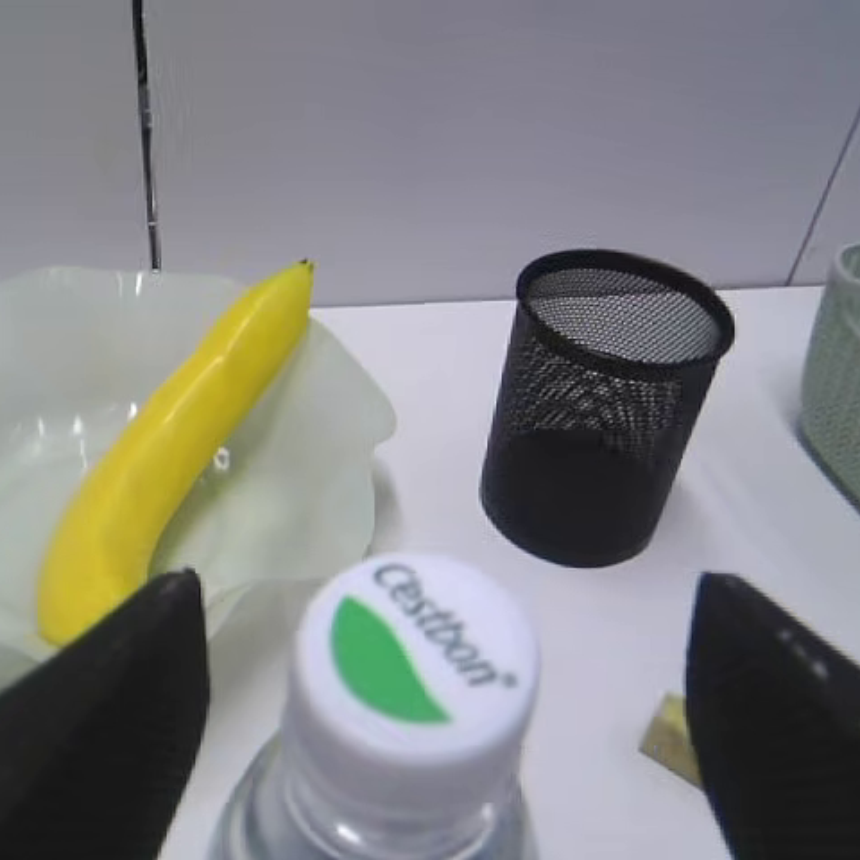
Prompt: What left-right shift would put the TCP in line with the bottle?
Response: About 0.6 cm left.

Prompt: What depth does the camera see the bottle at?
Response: About 9.2 cm.

